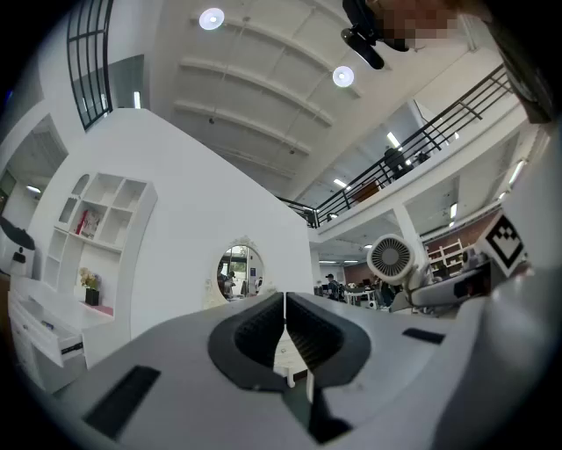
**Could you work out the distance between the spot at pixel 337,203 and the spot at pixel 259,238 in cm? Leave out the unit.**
353

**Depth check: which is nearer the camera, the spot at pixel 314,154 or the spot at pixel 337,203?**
spot at pixel 337,203

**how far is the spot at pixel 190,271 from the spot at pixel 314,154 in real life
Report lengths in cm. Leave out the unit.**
581

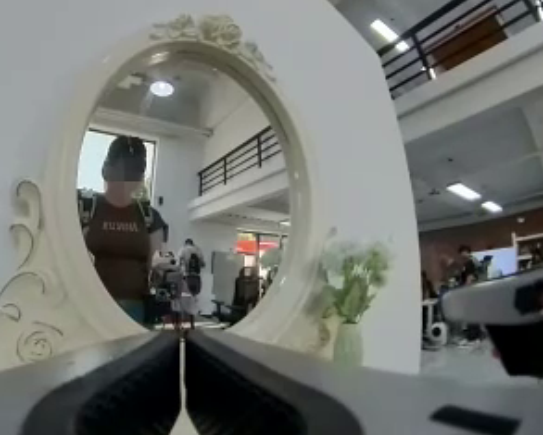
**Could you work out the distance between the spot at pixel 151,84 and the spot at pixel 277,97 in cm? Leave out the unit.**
28

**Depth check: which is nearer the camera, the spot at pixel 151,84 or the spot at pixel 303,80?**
spot at pixel 151,84

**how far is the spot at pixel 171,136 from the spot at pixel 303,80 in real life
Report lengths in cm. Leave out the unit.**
43

